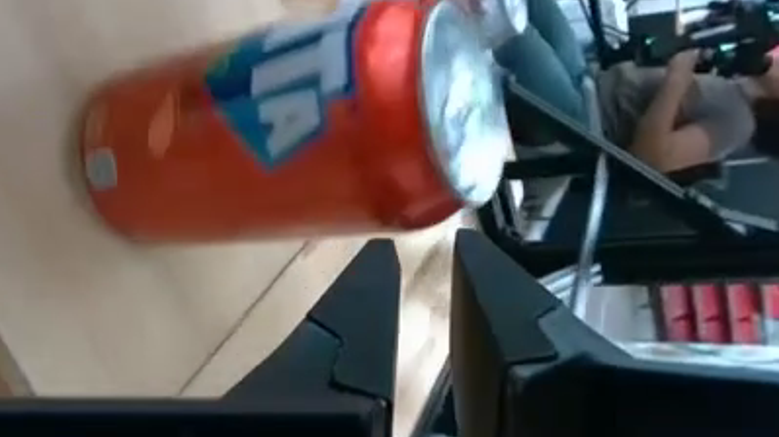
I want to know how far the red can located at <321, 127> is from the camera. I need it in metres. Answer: 0.159
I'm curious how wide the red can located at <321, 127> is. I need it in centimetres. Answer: 5.8
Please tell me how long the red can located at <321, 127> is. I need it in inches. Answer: 5.2
